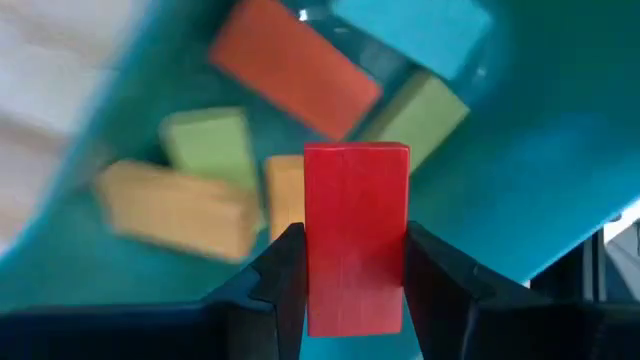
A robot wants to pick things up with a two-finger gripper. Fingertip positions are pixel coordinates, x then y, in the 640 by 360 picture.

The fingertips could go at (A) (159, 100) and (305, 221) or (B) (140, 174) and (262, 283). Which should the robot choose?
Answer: A

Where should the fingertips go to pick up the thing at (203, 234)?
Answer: [[108, 132], [264, 248]]

